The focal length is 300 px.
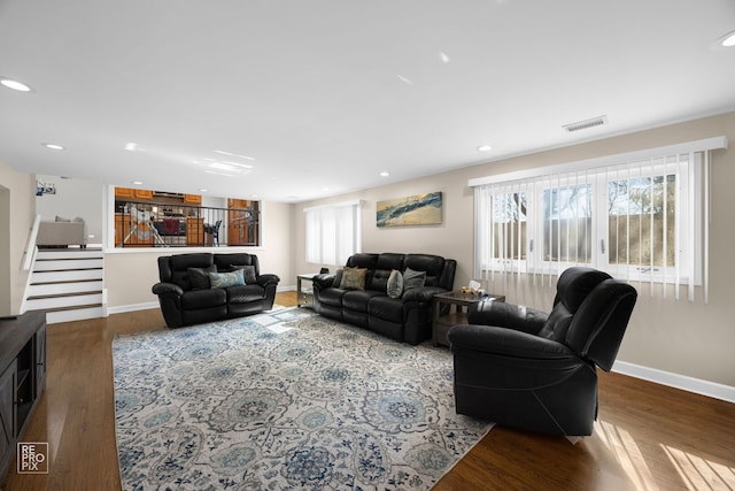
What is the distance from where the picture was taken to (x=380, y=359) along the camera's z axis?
316 centimetres

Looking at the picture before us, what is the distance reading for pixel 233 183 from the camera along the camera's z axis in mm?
5121

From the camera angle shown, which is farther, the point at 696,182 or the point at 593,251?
the point at 593,251

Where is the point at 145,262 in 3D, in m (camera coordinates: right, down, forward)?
(-4.16, 0.32, 5.66)

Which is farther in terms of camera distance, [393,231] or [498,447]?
[393,231]

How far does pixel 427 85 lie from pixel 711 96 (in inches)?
81.8

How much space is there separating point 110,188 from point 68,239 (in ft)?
5.82

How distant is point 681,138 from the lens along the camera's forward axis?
2.58 m

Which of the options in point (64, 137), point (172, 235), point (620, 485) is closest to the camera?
point (620, 485)

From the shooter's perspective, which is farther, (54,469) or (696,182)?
(696,182)

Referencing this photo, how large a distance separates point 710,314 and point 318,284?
4.38m

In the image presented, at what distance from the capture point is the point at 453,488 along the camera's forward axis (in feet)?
5.02

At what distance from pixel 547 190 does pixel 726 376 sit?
82.0 inches

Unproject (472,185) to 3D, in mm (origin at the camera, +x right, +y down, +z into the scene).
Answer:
(1370, -778, 3936)

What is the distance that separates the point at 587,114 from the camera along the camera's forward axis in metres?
2.47

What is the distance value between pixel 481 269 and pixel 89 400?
13.3ft

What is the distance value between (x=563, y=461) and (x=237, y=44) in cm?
291

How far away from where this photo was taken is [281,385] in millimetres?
2584

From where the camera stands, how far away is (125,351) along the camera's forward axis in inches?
134

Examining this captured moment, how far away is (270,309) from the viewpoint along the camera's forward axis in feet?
17.4

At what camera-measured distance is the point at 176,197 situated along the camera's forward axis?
29.5 ft

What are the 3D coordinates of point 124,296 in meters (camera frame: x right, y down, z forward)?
(-4.35, 0.91, 5.41)

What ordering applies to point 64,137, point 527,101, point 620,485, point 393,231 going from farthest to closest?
point 393,231
point 64,137
point 527,101
point 620,485
